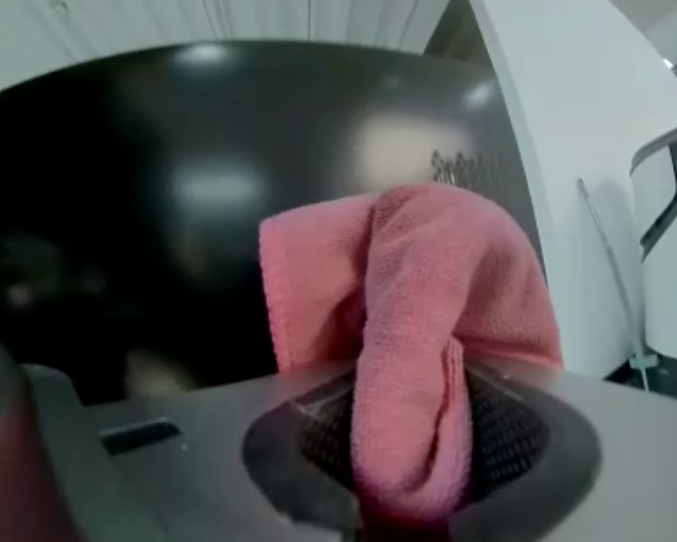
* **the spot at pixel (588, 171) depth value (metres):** 0.765
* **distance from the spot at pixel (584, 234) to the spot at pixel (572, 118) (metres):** 0.584
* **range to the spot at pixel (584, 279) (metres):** 0.763
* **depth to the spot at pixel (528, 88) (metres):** 0.757
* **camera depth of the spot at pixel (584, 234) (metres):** 0.760
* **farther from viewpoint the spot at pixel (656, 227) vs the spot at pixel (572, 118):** spot at pixel (572, 118)
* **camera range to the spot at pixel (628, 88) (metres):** 0.792
